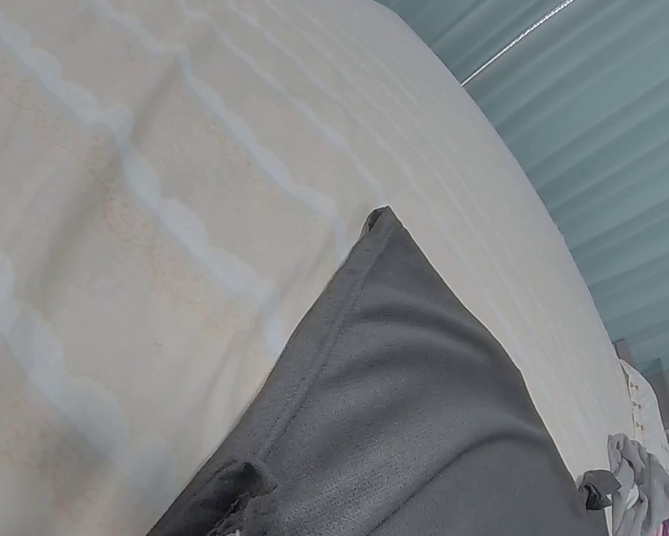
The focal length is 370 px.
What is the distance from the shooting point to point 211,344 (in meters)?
0.126

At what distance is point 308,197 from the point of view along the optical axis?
21.4 cm

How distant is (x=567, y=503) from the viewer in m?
0.300

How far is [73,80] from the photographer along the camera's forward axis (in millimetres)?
141

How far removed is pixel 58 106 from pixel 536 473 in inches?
15.99

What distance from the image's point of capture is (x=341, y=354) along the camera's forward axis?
0.538ft

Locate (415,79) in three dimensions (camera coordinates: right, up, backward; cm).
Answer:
(15.0, 33.4, -64.6)

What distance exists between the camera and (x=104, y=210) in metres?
0.121

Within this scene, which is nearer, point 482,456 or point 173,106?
point 173,106

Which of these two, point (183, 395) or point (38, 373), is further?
point (183, 395)

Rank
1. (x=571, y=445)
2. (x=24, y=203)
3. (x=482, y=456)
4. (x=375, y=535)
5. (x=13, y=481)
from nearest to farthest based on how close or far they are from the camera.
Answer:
(x=13, y=481)
(x=24, y=203)
(x=375, y=535)
(x=482, y=456)
(x=571, y=445)

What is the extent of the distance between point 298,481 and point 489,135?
1.045m

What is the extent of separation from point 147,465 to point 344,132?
27.4 centimetres

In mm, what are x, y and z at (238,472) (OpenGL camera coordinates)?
(-29, -64, -100)

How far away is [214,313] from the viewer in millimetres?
133

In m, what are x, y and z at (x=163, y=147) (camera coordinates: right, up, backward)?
(-0.075, 0.058, -0.157)

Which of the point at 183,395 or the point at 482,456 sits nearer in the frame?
the point at 183,395

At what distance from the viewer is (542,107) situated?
1340mm

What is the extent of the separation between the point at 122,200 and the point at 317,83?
24.4 cm

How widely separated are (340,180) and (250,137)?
68mm

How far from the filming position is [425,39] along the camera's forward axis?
4.544 ft

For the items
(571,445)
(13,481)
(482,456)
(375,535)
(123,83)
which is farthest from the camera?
(571,445)

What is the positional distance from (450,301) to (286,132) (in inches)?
6.14
